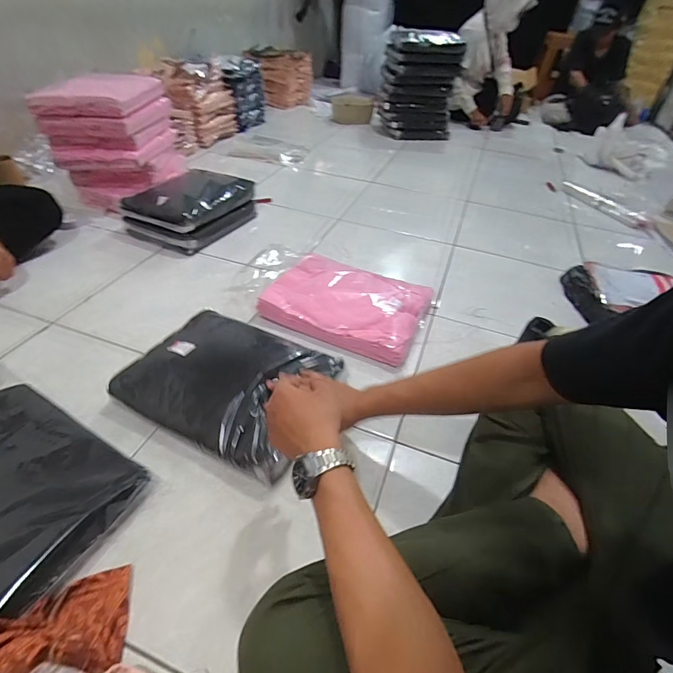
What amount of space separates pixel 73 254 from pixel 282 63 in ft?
6.012

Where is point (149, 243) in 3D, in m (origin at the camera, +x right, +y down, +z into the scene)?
(-0.537, -0.266, 1.102)

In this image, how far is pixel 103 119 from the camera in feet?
3.650

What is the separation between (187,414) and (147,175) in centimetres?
97.5

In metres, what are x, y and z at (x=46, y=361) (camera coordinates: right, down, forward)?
(-0.574, 0.050, 0.758)

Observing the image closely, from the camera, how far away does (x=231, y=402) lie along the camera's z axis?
0.646m

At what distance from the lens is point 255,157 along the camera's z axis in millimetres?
1710

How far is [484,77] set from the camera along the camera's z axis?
215.4 cm

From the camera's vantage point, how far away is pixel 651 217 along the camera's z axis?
4.601 ft

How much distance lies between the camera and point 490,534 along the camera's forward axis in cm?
45.6

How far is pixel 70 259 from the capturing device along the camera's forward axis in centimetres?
104.4

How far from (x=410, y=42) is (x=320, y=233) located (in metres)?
1.163

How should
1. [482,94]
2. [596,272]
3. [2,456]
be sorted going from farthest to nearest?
[482,94] → [596,272] → [2,456]

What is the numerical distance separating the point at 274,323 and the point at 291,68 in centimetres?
214.7

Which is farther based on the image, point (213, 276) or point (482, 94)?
point (482, 94)

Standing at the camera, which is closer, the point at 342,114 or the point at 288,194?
the point at 288,194

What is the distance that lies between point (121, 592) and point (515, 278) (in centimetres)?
112.2

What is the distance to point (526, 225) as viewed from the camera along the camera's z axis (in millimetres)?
1389

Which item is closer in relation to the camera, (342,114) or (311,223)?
(311,223)

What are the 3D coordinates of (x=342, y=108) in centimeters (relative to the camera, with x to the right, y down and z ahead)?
(3.5, -131.7, 224.9)

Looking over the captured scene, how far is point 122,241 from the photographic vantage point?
1.147 meters

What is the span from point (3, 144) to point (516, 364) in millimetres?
1701

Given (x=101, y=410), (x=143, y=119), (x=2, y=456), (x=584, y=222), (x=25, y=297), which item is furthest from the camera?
(x=584, y=222)
